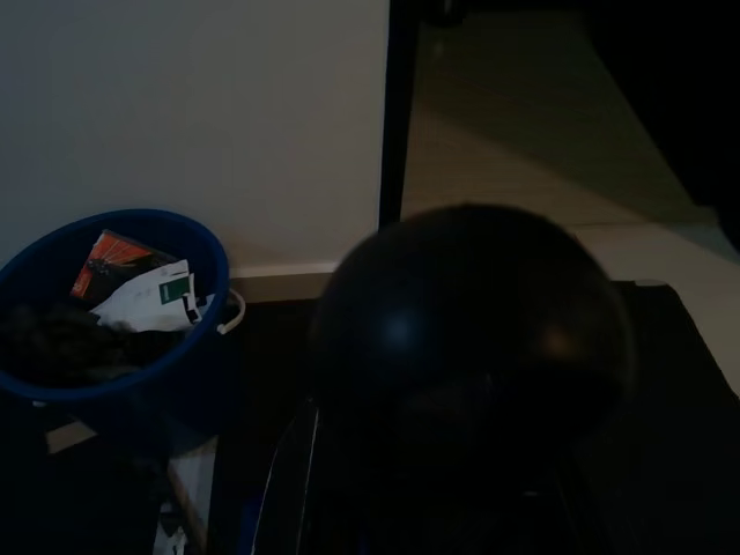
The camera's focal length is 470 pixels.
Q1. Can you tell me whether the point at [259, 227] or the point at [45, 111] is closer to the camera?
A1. the point at [45, 111]

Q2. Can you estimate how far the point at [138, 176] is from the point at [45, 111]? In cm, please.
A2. 11.6 centimeters

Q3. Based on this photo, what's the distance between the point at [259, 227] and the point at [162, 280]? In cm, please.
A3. 17.1 centimeters

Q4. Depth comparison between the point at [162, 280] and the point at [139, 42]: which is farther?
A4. the point at [162, 280]

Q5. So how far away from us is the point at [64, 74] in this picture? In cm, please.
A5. 49.1 centimeters

